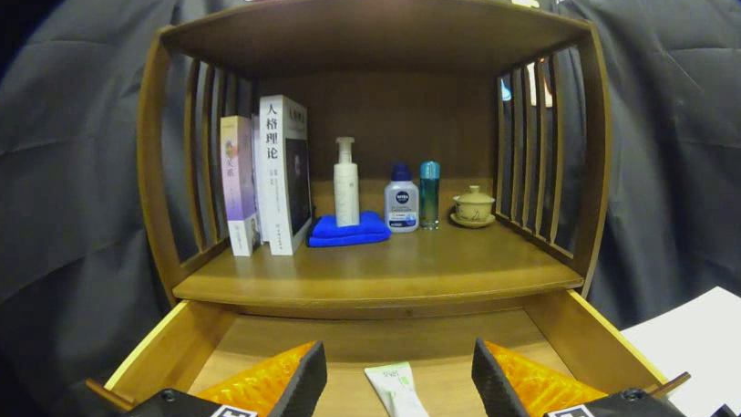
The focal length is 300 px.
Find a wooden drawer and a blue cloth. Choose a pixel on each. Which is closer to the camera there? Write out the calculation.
Wooden drawer: pixel (210, 340), depth ≈ 32.3 cm
Blue cloth: pixel (372, 231), depth ≈ 48.9 cm
Compare the depths: 32.3 < 48.9
Answer: wooden drawer
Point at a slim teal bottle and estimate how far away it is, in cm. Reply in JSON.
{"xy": [428, 169], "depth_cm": 52.7}
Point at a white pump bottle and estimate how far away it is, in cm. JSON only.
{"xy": [344, 169], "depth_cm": 50.8}
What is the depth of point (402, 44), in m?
0.398
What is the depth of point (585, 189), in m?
0.324
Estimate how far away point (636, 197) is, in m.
0.830
